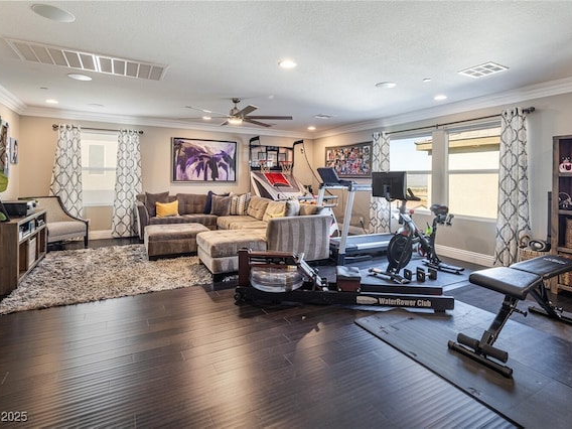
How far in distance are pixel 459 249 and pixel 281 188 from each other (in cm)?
347

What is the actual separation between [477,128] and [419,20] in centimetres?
318

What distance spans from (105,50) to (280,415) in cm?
350

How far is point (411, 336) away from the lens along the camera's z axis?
2.58 meters

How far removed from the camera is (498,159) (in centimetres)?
463

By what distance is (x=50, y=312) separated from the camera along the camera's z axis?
298cm

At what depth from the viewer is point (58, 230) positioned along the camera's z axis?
17.6 feet

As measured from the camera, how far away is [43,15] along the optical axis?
8.18ft

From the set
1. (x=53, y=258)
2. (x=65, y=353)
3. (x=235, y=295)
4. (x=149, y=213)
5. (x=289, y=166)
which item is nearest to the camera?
(x=65, y=353)

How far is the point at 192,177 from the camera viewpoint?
7446 mm

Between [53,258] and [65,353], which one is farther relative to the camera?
[53,258]

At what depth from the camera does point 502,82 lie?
3.93 meters

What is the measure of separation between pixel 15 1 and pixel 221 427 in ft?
10.2

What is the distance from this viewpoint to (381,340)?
98.8 inches

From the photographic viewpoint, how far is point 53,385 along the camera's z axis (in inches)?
76.7

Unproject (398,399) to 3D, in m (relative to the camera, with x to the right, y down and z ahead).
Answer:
(0.65, 1.07, 1.83)

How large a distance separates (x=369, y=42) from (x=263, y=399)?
295cm

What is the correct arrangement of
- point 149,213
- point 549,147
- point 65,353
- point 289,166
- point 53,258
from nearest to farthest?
point 65,353 < point 549,147 < point 53,258 < point 149,213 < point 289,166

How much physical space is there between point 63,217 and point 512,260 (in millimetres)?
7369

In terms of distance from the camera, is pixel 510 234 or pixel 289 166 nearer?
pixel 510 234

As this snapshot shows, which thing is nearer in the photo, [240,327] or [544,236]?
[240,327]

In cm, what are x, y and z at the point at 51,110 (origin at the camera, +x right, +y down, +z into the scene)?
(-438, -195, 607)

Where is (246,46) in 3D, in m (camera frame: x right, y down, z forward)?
(-0.37, -1.56, 2.97)
